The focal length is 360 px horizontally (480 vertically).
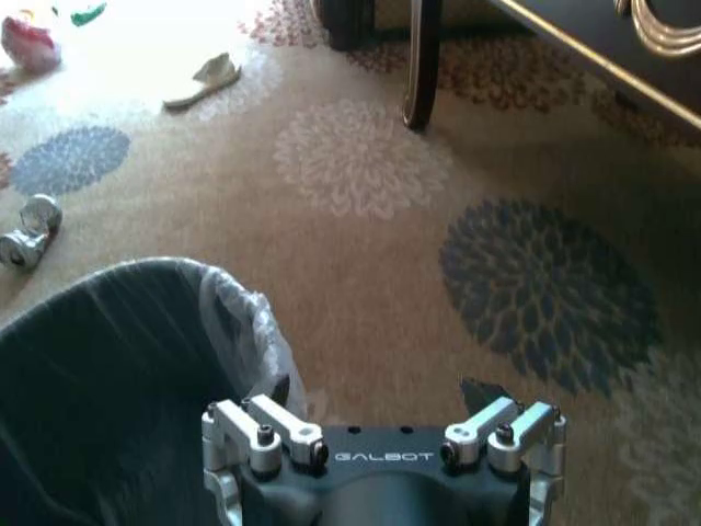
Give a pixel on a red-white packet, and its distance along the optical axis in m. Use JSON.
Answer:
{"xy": [27, 45], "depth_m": 1.089}

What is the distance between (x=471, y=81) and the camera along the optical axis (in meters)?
1.116

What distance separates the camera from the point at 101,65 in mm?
1173

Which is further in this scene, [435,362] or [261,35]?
[261,35]

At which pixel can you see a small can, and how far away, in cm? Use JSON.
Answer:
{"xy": [27, 231], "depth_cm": 62.9}

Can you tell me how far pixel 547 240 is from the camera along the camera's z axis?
67.8 cm

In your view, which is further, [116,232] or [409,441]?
[116,232]

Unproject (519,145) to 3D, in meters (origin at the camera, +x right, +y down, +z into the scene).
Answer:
(0.416, -0.236, 0.893)

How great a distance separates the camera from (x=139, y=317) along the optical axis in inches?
10.33

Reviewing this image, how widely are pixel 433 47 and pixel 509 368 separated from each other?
0.592 metres

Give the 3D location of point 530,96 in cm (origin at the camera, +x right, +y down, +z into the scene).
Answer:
(52.4, -38.7, 105.5)

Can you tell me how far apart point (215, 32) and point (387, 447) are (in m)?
1.548

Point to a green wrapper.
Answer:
(89, 13)

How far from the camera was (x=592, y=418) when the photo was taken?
1.534ft

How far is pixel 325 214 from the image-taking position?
0.724 meters

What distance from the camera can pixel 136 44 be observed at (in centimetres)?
128.4

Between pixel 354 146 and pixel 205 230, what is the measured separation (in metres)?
0.387

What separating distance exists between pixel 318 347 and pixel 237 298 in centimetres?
30.6

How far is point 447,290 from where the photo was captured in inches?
23.75

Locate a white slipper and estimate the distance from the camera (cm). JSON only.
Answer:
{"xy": [203, 80], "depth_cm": 105.8}

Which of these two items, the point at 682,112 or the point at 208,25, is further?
the point at 208,25
